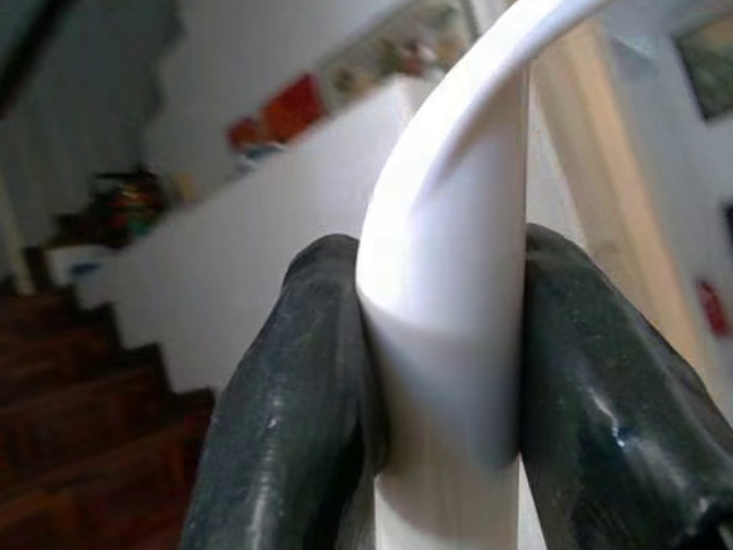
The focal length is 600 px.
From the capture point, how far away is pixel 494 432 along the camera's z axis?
0.246 feet

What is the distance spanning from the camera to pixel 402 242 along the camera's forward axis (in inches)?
2.61

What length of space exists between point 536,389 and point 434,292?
0.016m

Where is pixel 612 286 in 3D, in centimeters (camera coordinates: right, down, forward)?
(2.8, 0.1, 6.8)

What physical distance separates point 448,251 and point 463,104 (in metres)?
0.016

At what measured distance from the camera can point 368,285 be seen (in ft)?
0.228

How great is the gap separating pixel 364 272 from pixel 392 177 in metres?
0.012

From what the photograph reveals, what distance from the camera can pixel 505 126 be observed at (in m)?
0.062

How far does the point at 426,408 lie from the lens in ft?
0.242

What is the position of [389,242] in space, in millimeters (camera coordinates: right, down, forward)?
(3, -4, 67)

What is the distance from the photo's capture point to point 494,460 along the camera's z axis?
0.077m

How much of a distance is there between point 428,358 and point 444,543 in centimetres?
3.3

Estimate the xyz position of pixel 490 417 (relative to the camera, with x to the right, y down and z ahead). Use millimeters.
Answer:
(15, 17, 74)

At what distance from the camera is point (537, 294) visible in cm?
7.0

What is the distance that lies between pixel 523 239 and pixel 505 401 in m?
0.020

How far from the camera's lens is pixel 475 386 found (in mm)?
72

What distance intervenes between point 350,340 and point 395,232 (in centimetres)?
1.3

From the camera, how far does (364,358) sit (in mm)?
67

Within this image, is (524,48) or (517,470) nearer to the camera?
(524,48)
